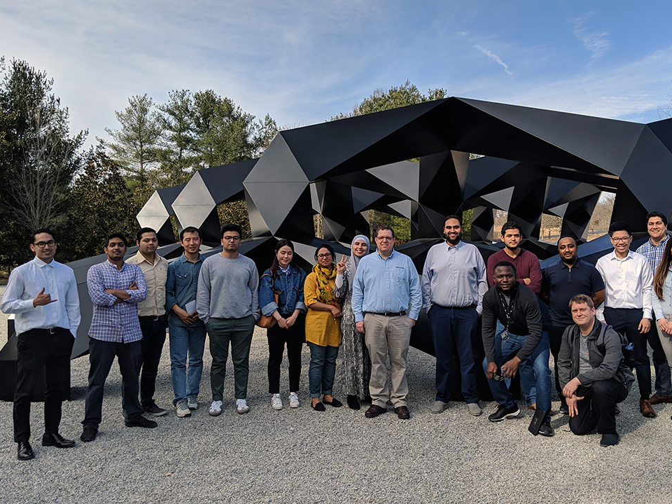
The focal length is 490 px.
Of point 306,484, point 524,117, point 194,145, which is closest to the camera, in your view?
point 306,484

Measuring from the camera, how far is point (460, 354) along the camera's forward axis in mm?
4930

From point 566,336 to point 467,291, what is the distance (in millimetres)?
984

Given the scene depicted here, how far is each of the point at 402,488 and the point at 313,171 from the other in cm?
479

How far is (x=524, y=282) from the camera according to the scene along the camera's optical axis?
477 cm

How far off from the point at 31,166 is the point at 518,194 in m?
21.6

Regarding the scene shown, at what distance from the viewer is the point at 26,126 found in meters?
23.6

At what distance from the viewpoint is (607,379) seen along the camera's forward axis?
4184 millimetres

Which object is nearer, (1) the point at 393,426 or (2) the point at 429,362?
(1) the point at 393,426

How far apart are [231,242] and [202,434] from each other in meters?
1.85

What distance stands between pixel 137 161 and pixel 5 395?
100ft

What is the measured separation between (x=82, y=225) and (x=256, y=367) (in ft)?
63.3

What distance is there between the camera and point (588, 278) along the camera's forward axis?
182 inches

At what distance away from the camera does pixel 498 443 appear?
13.8 feet

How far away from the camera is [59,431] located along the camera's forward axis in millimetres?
4688

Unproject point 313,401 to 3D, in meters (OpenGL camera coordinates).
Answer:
(-0.23, -1.58, -5.17)

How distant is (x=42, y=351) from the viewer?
408 centimetres

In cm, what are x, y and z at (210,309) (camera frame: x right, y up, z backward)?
(-127, -58, -497)

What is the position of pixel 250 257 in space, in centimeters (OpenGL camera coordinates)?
(-134, -8, -775)

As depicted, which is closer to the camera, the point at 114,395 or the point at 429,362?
the point at 114,395

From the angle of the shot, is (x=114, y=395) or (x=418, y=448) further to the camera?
(x=114, y=395)

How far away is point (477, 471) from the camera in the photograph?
145 inches

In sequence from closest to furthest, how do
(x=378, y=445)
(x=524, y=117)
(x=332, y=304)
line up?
1. (x=378, y=445)
2. (x=332, y=304)
3. (x=524, y=117)
